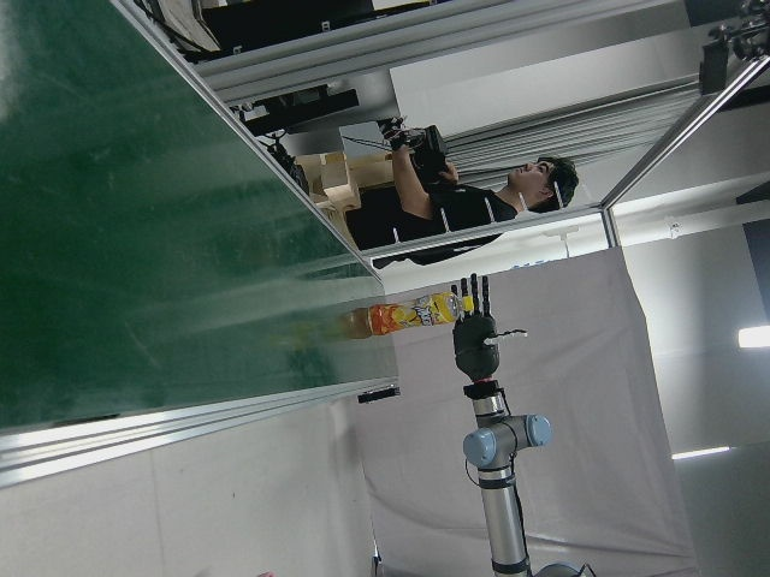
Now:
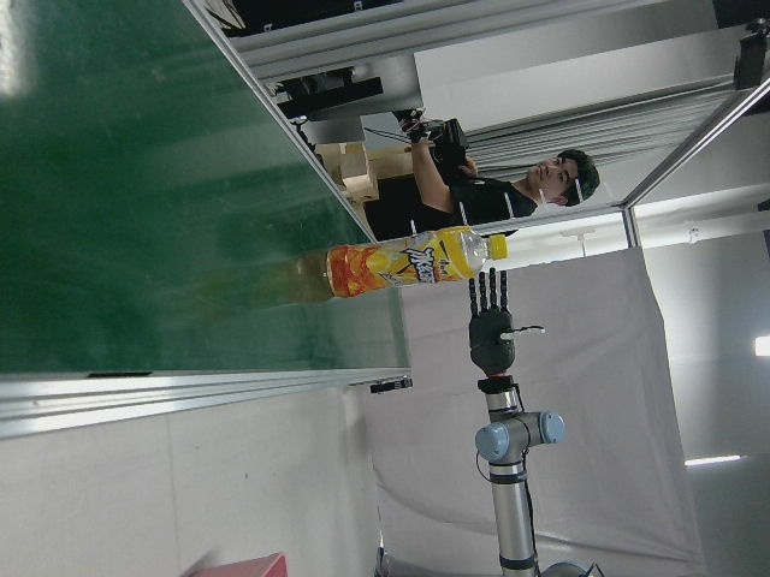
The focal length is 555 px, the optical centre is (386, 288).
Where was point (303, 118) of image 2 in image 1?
[282, 131]
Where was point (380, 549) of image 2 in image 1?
[375, 559]
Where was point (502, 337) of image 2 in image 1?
[486, 342]
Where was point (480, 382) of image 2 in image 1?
[466, 388]
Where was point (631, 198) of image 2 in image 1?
[609, 199]
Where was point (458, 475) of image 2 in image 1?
[450, 480]
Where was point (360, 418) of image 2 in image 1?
[349, 428]
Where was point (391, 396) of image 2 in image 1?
[380, 404]
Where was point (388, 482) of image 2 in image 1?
[379, 491]
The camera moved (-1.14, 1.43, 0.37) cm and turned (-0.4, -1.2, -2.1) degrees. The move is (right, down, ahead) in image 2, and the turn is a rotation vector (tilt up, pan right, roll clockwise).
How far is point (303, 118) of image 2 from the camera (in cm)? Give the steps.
Match in image 1: (282, 131)
Lens distortion: small
Without the rotation = (282, 131) rotated by (0.4, 1.2, 2.1) degrees = (300, 124)
Shift in y = 124 − 118 = 6 px, too small to triangulate
Depth by eye ≈ 165.4 cm
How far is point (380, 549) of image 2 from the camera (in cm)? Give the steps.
Match in image 1: (375, 559)
Lens distortion: small
Without the rotation = (375, 559) rotated by (0.4, 1.2, 2.1) degrees = (377, 554)
Shift in y = 554 − 549 = 5 px, too small to triangulate
Depth by eye ≈ 170.5 cm
